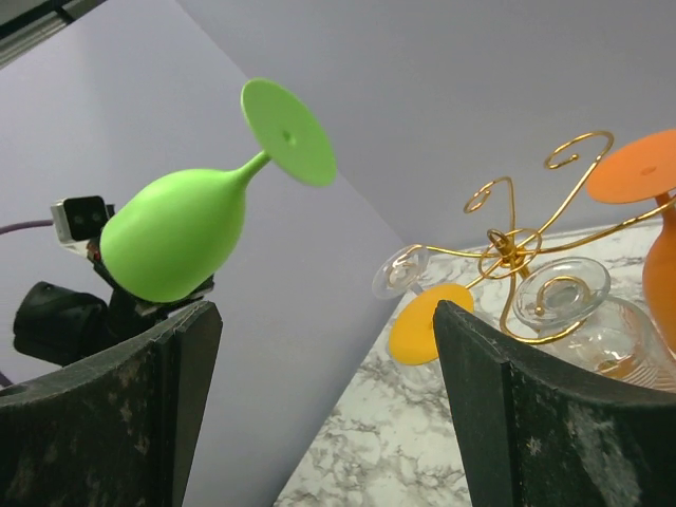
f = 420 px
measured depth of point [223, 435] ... 0.854 meters
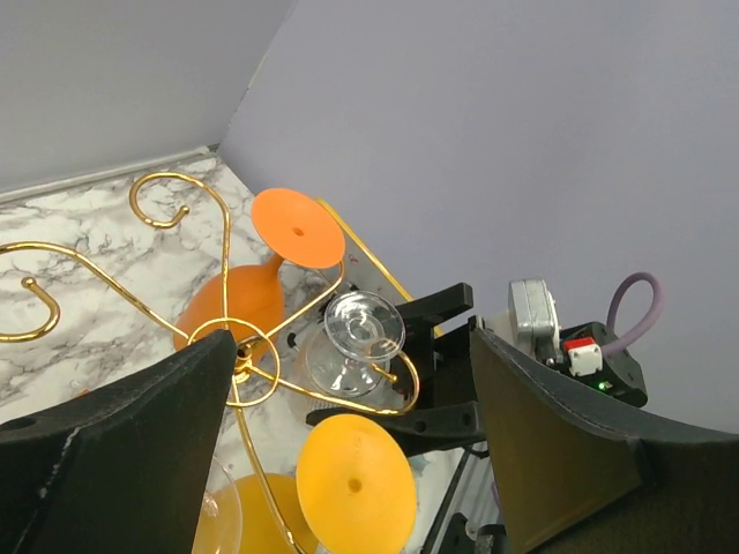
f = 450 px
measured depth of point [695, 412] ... 0.672 meters
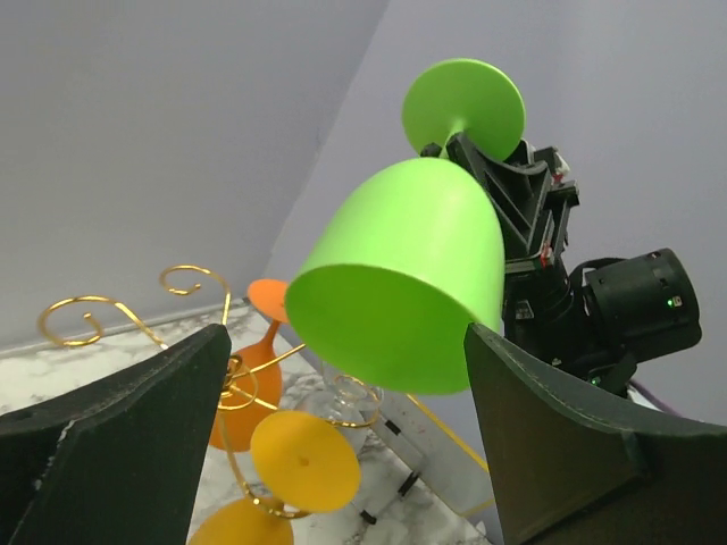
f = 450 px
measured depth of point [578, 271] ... 0.336 meters
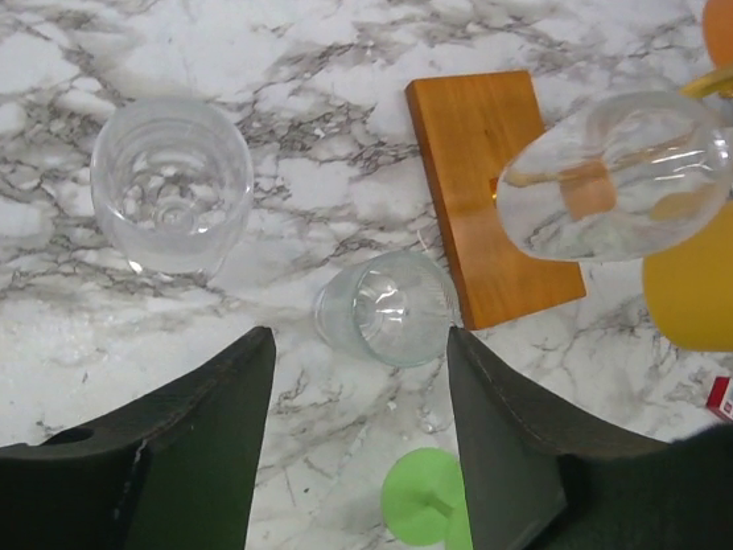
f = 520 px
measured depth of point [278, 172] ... 0.399 meters
